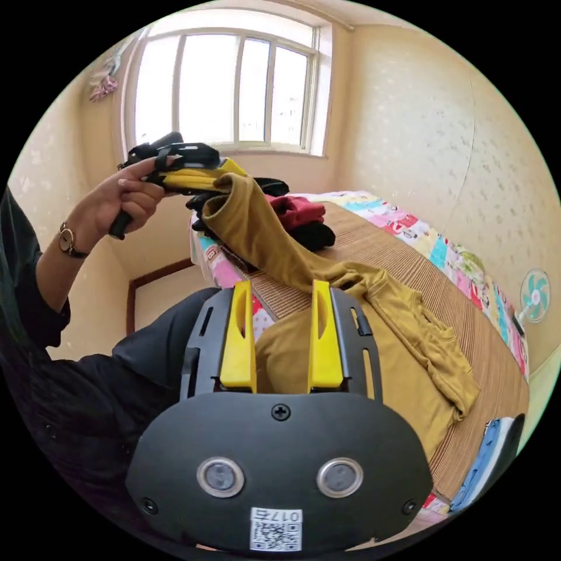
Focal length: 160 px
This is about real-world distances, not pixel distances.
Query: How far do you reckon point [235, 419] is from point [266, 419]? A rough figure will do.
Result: 1 cm
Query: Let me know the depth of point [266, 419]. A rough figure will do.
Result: 4 cm
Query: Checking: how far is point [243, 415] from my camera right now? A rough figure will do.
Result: 4 cm
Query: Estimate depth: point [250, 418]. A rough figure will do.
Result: 4 cm
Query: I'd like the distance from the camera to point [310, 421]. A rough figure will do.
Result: 4 cm
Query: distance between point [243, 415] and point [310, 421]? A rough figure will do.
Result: 2 cm
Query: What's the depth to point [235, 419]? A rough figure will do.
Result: 4 cm
